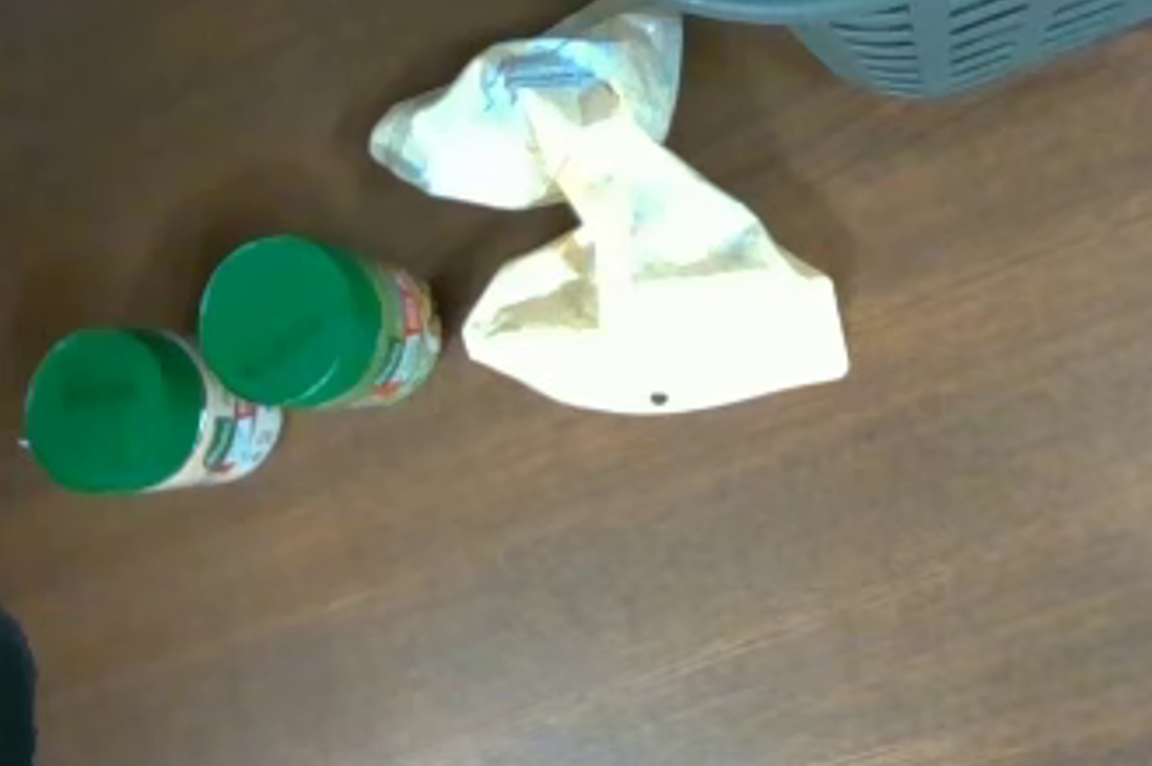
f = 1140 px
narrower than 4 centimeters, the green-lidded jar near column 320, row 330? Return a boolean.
false
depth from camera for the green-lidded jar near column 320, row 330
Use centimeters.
43.0
